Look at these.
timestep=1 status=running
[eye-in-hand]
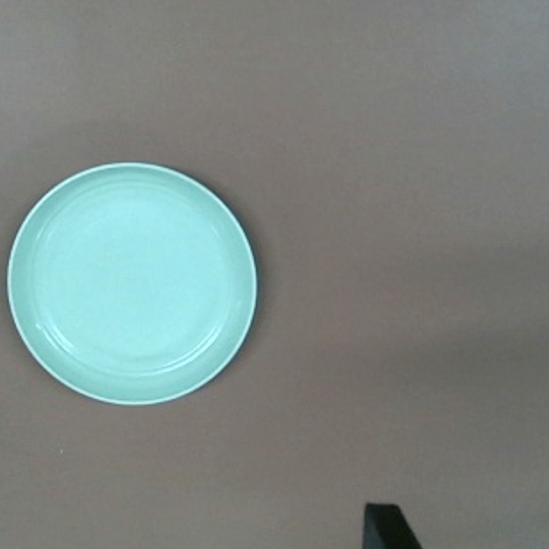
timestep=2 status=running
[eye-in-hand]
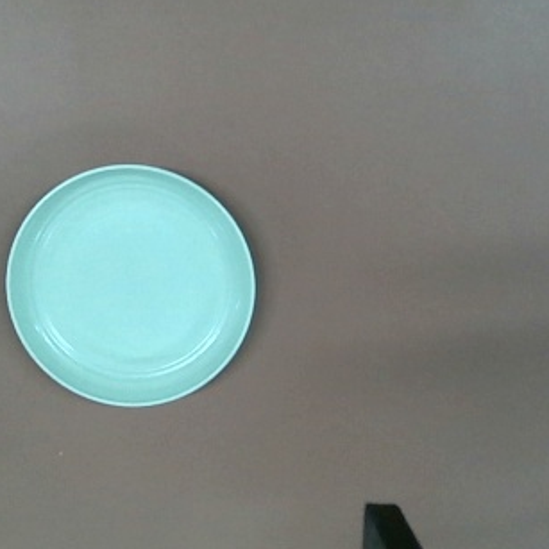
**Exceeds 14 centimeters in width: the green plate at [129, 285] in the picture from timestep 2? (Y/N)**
Y

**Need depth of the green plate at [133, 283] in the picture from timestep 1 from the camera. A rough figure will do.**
~57 centimeters

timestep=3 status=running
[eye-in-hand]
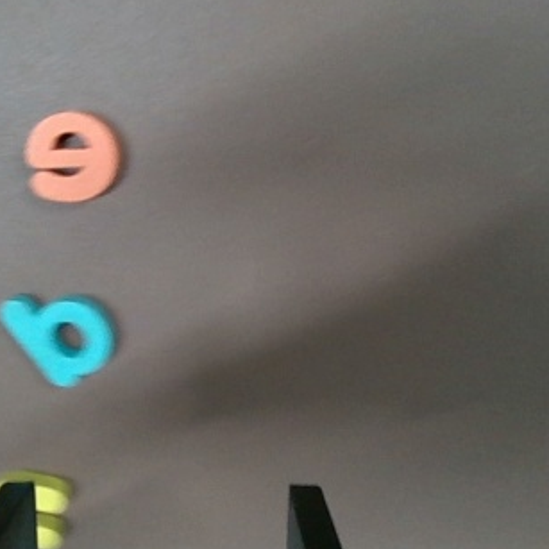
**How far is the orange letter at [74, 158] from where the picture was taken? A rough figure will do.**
~20 centimeters

